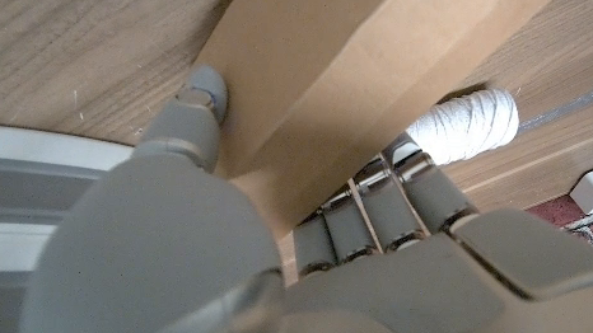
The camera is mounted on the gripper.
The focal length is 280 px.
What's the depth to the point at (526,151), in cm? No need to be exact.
35 cm.
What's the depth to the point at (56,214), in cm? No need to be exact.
18 cm.
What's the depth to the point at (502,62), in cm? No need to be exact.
24 cm.
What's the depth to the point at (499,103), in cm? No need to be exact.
23 cm.
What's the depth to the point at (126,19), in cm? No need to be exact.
18 cm.
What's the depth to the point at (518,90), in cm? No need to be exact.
27 cm.
